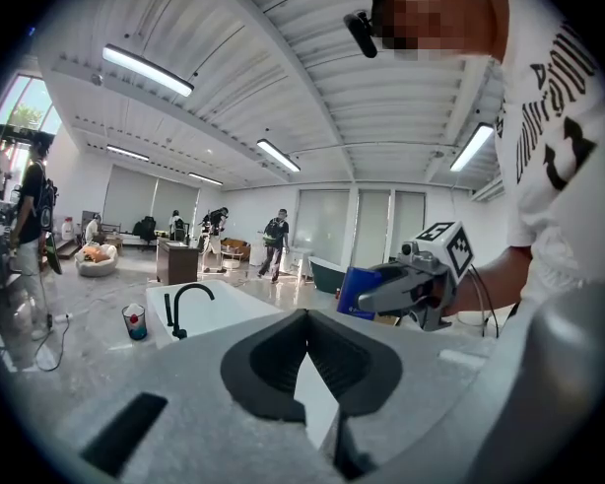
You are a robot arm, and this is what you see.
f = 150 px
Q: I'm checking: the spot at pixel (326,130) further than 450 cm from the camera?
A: no
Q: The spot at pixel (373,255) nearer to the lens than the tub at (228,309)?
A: no
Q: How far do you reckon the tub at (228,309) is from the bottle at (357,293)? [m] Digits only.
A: 1.363
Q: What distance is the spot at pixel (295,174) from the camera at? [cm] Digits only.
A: 409.9
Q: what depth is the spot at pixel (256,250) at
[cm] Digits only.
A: 458.1
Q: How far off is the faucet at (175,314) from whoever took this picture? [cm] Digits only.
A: 57.8
